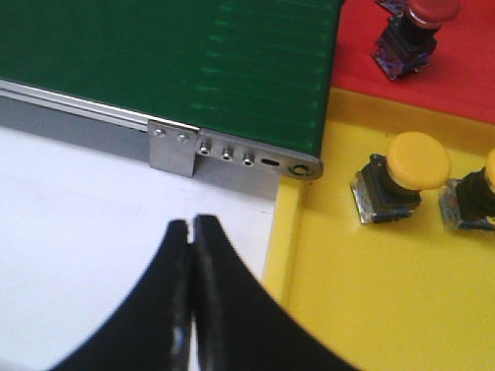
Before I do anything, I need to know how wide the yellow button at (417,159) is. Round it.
roughly 4 cm

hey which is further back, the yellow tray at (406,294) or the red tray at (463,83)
the red tray

